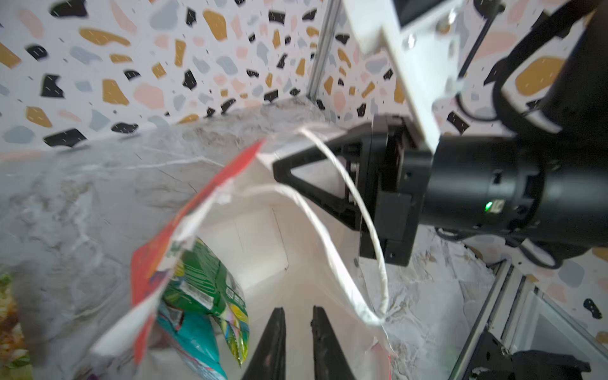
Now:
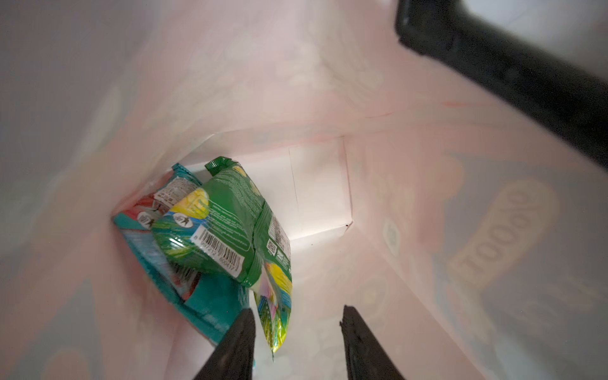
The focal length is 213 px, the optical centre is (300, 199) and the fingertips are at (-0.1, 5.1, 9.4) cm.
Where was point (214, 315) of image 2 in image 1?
[196, 340]
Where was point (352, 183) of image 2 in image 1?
[283, 235]
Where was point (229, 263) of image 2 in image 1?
[204, 300]
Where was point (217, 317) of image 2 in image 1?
[198, 342]
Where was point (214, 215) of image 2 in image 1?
[189, 273]
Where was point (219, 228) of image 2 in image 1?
[194, 281]
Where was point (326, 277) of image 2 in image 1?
[274, 309]
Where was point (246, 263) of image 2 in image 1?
[215, 300]
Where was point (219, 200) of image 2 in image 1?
[190, 263]
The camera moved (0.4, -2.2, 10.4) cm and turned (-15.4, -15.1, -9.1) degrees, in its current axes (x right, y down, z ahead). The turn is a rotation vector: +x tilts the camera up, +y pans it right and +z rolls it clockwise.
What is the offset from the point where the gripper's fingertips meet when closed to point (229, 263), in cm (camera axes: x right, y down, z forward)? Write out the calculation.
Same point in image 1: (204, 300)
Lens distortion: small, but non-square pixels can throw off triangulation
Depth by eye: about 14.5 cm
Right of the camera: about -4.8 cm
Down from the camera: about 4.0 cm
Offset = (right, down, depth) - fingertips = (-4.8, 4.0, 14.5) - (-0.1, 5.1, 9.4) = (-4.7, -1.1, 5.1) cm
Is that point where the fingertips would close? no
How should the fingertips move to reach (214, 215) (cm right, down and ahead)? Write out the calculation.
Same point in image 1: (189, 273)
Lens distortion: small
With the camera's turn undone = (189, 273) rotated by (15.4, 15.1, 9.1) degrees = (252, 197)
Disparity in x = 252 - 214 = 38 px
Pixels from centre = 252 - 300 = -48 px
Depth = (focal length * move right - pixels from centre * move ahead) / disparity = (213 * 0.4 - (-48) * 10.4) / 38 = (85.2 - (-499.2)) / 38 = 584.4 / 38 = 15.4 cm
Right of the camera = (x - centre x) * depth / focal length = (214 - 300) * 15.4 / 213 = -6.2 cm
Down from the camera = (y - centre y) * depth / focal length = (215 - 199) * 15.4 / 213 = 1.2 cm
Offset = (right, down, depth) - fingertips = (-6.2, 1.2, 15.4) - (-0.1, 5.1, 9.4) = (-6.1, -3.9, 6.0) cm
Is that point where the fingertips would close? no
